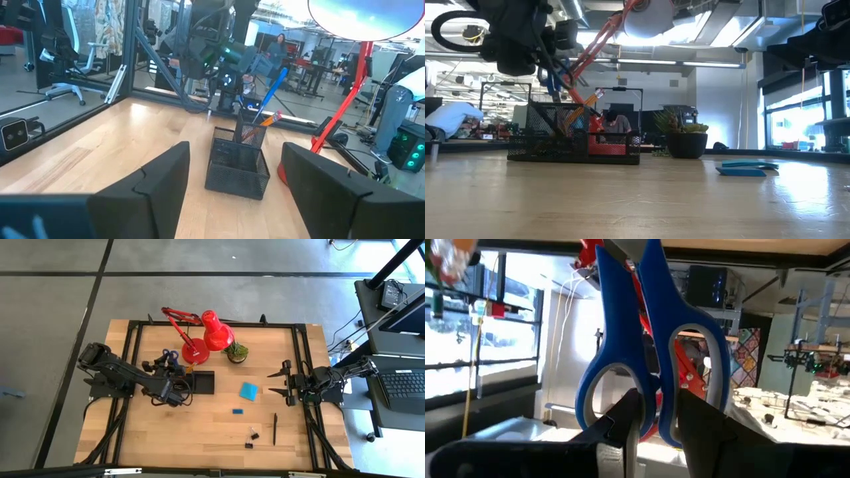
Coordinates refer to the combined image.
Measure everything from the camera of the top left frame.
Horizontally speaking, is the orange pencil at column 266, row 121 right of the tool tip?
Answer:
yes
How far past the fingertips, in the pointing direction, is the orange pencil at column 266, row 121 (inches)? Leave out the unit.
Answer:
12.4
